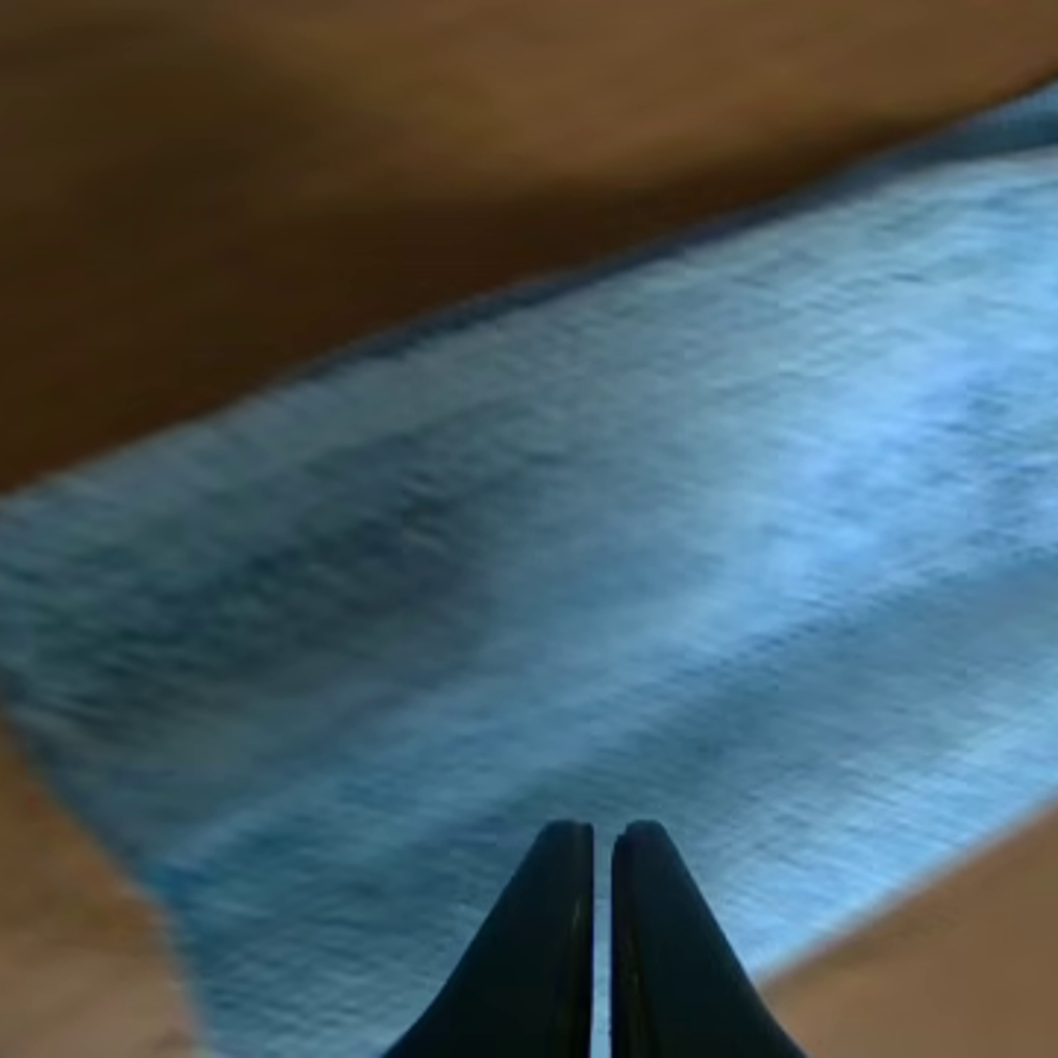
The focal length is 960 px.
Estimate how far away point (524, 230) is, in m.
0.160
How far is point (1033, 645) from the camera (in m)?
0.158
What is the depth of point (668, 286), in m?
0.127
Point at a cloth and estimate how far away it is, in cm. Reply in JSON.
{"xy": [762, 542], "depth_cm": 14.4}
